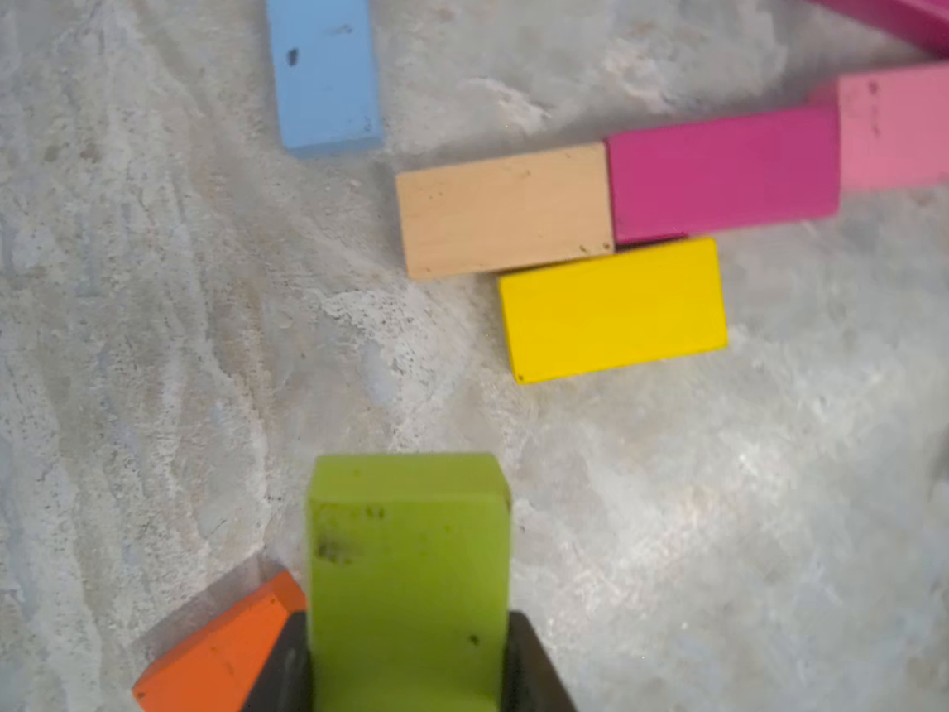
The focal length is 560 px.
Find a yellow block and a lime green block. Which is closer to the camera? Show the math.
Yellow block: at (626, 308), depth ≈ 15.5 cm
Lime green block: at (411, 522), depth ≈ 7.4 cm
Depths: 7.4 < 15.5
Closer: lime green block
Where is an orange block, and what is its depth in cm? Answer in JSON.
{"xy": [190, 691], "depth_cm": 17.8}
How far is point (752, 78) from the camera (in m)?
0.16
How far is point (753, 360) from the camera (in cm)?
16.8
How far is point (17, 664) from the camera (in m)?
0.20
